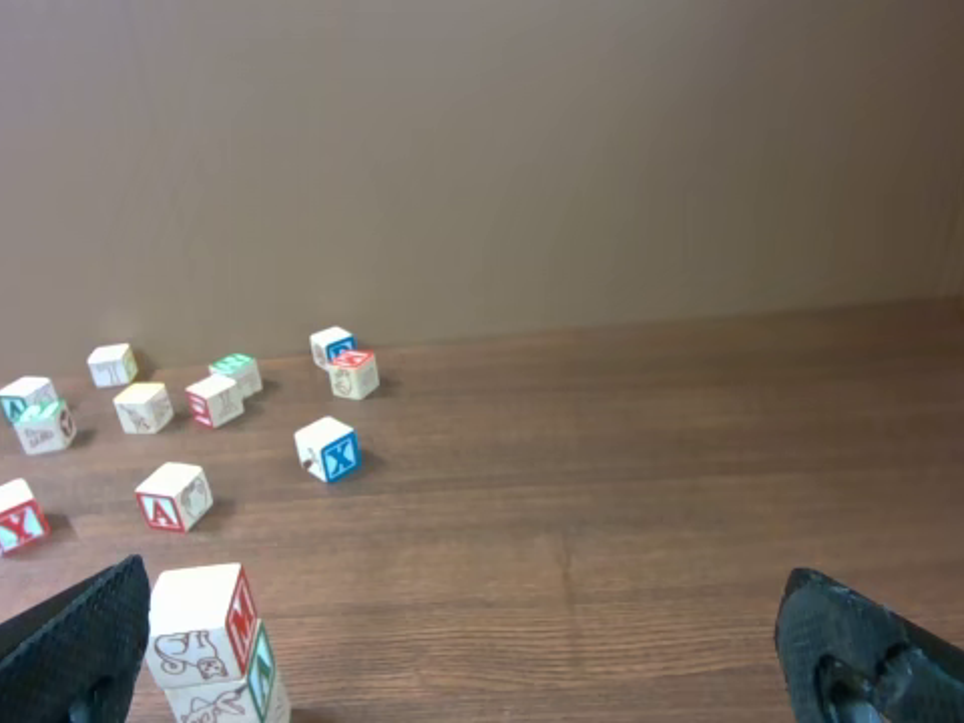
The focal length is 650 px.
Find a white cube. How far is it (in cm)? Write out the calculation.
Location: (330, 450)
Edge pixels: (301, 463), (357, 435)
Span in the image = √((357 - 301)² + (463 - 435)²) = 63 px
True span ≈ 4.3 cm
Distance = focal length · true span / span in the image = 650 · 4.3 / 63 = 44.4 cm
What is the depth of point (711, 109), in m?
0.558
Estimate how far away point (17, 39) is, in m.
0.516
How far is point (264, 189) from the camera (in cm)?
57.6
